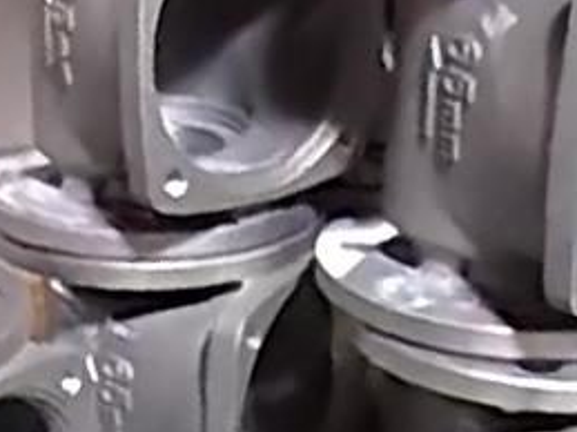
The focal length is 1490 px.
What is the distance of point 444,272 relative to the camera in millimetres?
676

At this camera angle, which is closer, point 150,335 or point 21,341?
point 21,341

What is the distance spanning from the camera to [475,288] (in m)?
0.659

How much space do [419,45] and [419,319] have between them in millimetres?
119

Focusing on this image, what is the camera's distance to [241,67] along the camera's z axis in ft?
2.652

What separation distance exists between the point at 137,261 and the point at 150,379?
10.1 cm

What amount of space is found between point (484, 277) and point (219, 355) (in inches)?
5.94

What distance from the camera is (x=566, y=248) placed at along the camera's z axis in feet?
1.872

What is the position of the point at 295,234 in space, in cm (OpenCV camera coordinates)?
(0.3, 1.0, 76.3)

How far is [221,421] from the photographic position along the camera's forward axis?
0.731m

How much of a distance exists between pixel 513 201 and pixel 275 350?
0.252 m

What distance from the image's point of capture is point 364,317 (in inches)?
26.07

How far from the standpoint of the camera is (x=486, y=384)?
2.056 ft

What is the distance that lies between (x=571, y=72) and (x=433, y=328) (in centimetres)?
13.3

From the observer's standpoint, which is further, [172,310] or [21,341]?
[172,310]

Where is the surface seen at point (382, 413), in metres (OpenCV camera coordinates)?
(0.057, 0.121, 0.907)

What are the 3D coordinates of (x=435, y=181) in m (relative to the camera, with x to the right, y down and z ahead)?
(0.064, -0.015, 0.647)

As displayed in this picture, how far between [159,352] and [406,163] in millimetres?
202

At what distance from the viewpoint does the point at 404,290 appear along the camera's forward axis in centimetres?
67.3

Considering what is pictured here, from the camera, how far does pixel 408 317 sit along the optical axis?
652 millimetres

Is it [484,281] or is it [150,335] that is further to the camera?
[150,335]
